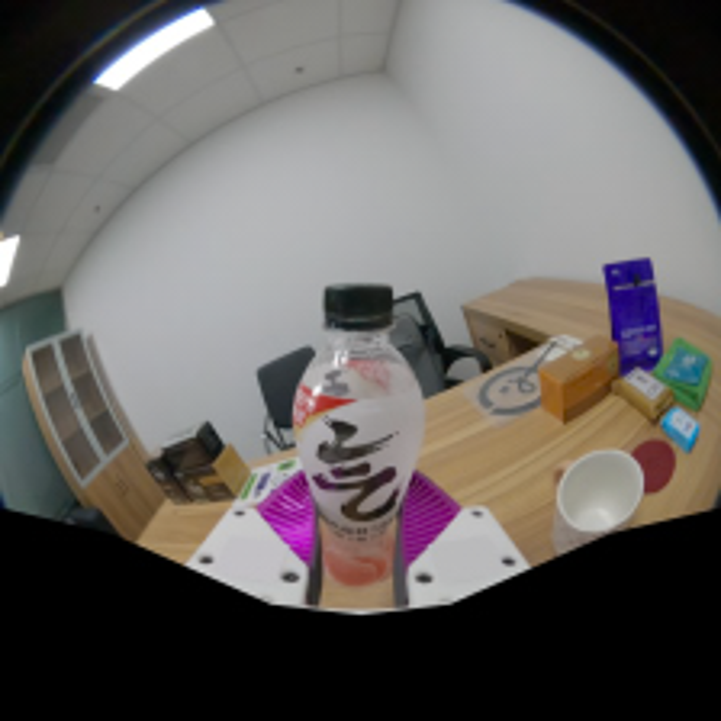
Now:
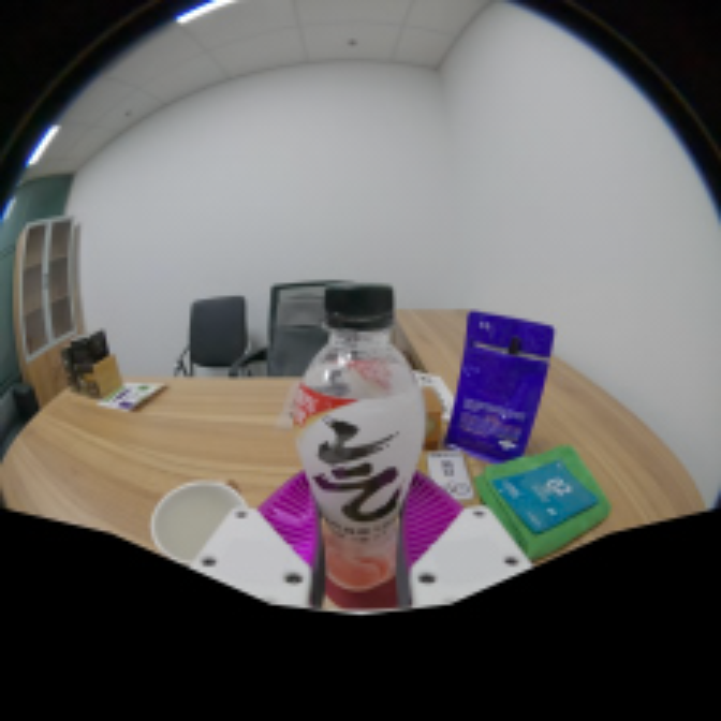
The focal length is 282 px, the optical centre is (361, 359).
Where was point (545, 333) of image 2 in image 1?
[646, 263]
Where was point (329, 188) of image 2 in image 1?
[347, 214]
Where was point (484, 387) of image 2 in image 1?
[629, 317]
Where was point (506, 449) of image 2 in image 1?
[652, 355]
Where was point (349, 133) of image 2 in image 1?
[340, 157]
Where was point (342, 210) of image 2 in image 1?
[369, 231]
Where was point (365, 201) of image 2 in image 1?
[385, 215]
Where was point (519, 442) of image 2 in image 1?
[658, 347]
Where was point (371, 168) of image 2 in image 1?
[377, 183]
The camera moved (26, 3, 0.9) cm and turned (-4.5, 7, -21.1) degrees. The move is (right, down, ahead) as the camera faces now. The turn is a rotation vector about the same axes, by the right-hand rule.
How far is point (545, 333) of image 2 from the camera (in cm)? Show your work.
Same point in image 1: (646, 263)
Lens distortion: too large to triangulate
Estimated depth ≈ 28.7 cm
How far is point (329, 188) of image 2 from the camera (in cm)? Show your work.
Same point in image 1: (347, 214)
Lens distortion: too large to triangulate
Estimated depth ≈ 141.2 cm
